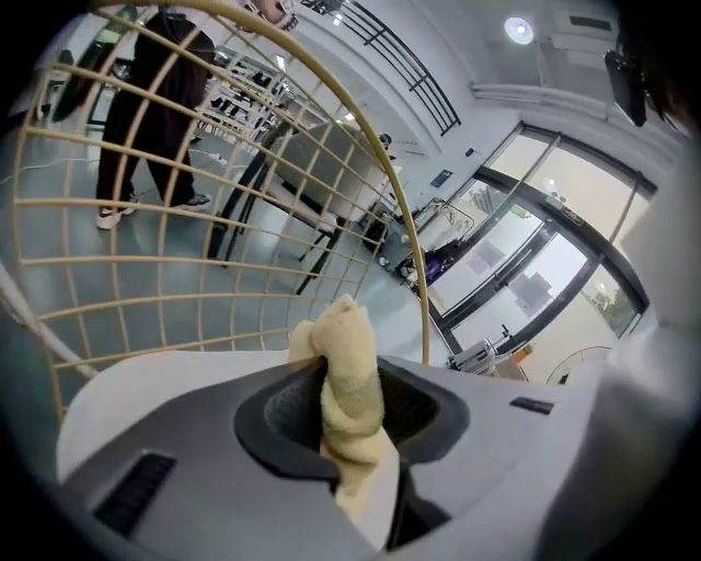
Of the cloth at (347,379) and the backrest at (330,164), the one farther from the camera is the backrest.
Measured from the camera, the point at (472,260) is two hundred thirty centimetres away.
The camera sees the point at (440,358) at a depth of one hundred sixty-nine centimetres.
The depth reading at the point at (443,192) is two hundred seventy-nine centimetres.
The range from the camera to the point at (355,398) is eight centimetres.
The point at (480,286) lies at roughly two hundred nine centimetres from the camera.
